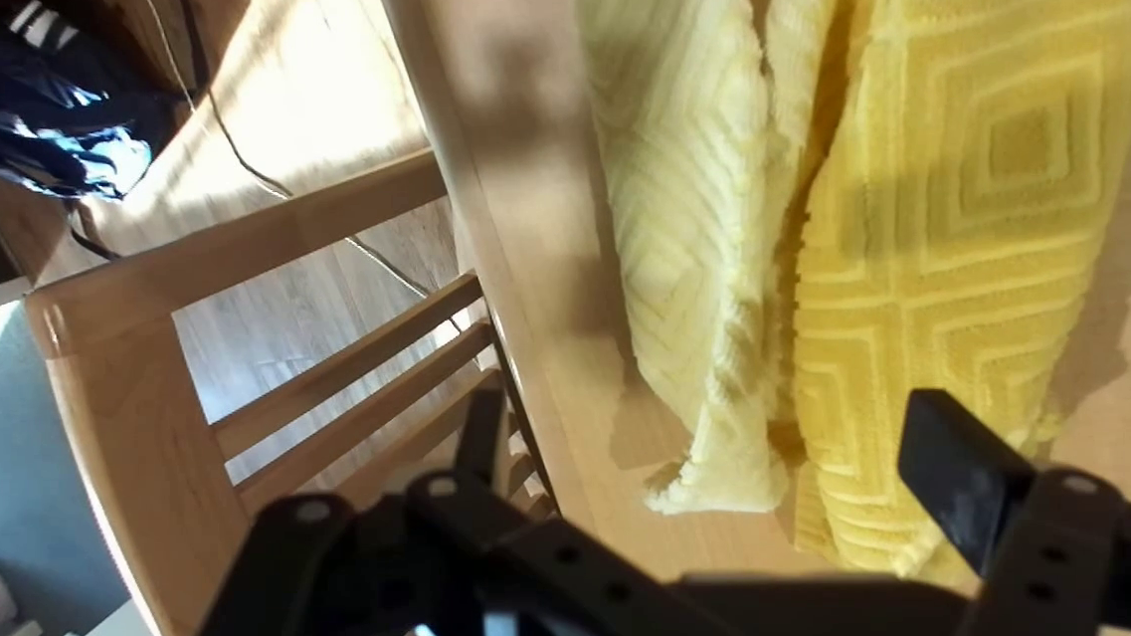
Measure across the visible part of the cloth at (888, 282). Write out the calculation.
Physical size ≈ 15.3 cm
Opposite edges: (623, 282), (1087, 282)
Size in pixels = 1087 - 623 = 464 px
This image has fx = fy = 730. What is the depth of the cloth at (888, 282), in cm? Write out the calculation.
Depth = focal length × physical size / size in pixels = 730 × 15.3 / 464 = 24.1 cm
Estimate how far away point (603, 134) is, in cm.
27.8
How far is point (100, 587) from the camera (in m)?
2.45
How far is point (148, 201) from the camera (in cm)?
157.7
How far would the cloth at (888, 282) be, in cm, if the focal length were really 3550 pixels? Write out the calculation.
Depth = focal length × physical size / size in pixels = 3550 × 15.3 / 464 = 117.1 cm
